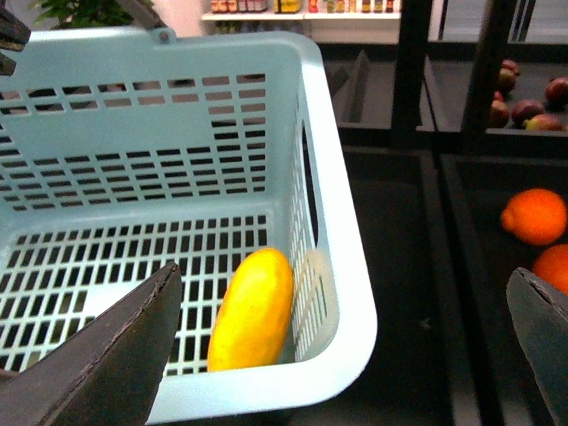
Question: Which half of the frame is the better place to drop a tool that must not touch the part of the basket near x=147, y=148, left or right?
Answer: right

Question: Mirror this picture across its horizontal midline: is the basket near x=147, y=148 now left or right of centre?
Answer: left

